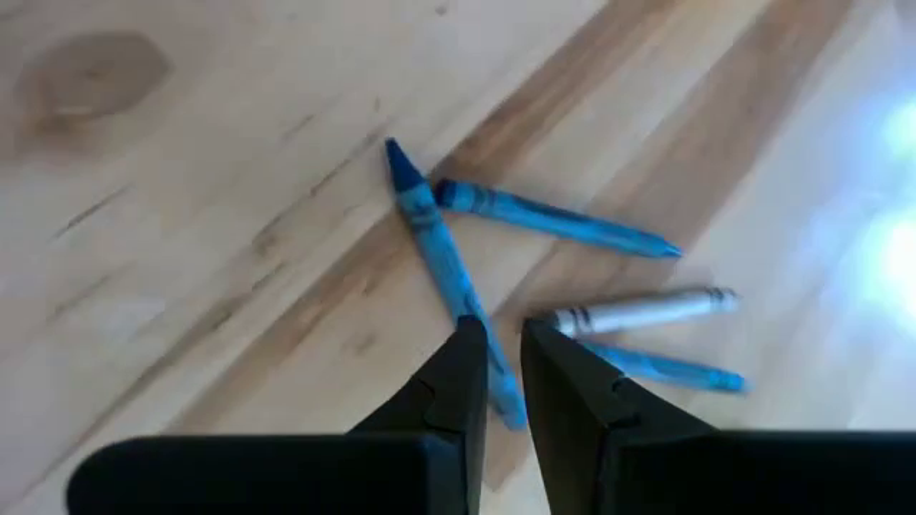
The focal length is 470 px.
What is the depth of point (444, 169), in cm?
13.4
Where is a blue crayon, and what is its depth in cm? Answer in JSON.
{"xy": [689, 374], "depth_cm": 17.2}
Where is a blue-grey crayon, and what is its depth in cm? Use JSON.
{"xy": [437, 248], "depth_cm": 13.2}
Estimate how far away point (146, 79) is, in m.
0.104
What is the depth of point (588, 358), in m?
0.082
